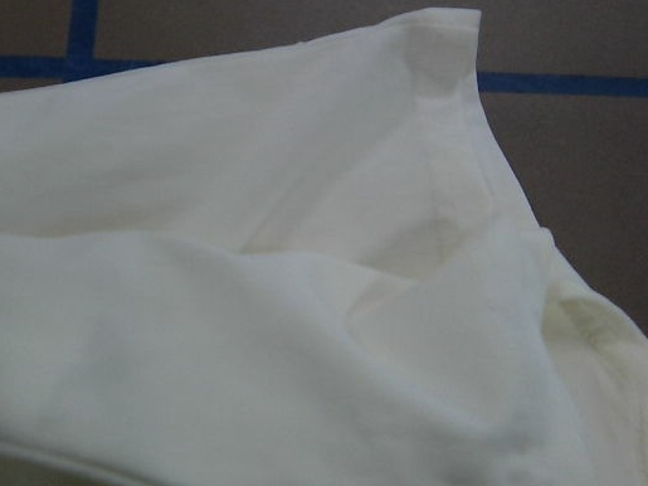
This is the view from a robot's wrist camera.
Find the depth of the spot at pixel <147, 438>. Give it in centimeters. ~15.0 cm
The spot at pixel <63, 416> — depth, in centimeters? ~14.7 cm
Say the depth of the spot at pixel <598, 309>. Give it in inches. ~8.1 in
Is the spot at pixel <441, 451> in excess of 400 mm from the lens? No
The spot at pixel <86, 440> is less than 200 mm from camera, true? Yes
